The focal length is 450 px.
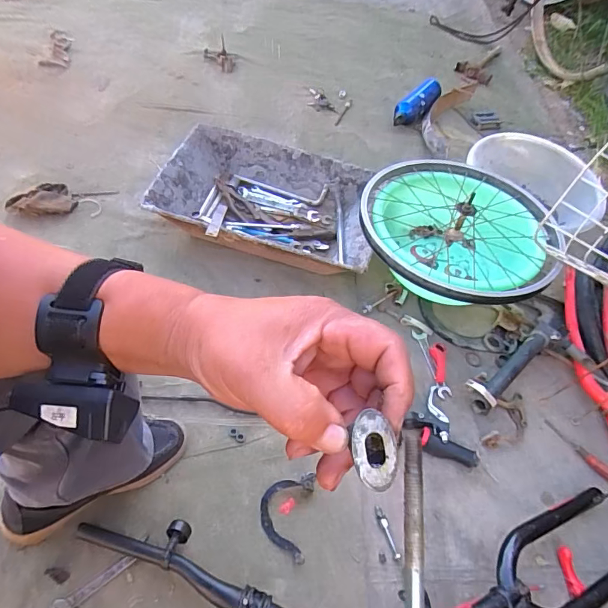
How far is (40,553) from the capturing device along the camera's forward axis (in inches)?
24.55

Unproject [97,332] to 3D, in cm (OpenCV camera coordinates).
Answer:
(-12.0, 1.7, 26.0)

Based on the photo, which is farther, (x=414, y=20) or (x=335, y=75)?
(x=414, y=20)

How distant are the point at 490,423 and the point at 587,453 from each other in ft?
0.572

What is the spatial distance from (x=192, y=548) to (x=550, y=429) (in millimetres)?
658

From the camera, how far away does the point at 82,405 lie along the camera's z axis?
0.866 feet

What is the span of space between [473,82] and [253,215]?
890mm

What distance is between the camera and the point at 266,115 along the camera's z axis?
1.270 metres

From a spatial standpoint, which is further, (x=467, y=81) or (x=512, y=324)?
(x=467, y=81)

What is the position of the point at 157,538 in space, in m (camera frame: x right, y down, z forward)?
(-0.217, 0.348, 0.665)

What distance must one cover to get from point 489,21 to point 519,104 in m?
0.487

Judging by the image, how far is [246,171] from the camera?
109.9cm

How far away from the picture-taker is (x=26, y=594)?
1.941 feet

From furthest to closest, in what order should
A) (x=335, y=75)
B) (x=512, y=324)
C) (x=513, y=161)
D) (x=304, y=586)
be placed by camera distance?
(x=335, y=75) > (x=513, y=161) > (x=512, y=324) > (x=304, y=586)

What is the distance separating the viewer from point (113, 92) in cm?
131.0

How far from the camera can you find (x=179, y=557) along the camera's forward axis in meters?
0.620

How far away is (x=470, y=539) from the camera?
2.336ft

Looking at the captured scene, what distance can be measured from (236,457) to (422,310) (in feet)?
1.578

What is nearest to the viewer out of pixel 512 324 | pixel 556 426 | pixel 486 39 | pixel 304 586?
pixel 304 586

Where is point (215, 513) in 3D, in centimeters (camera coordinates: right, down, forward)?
(-13.7, 32.8, 69.8)

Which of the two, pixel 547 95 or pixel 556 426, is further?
pixel 547 95

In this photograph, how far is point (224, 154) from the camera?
1.086 meters

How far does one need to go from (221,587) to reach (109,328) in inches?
19.43
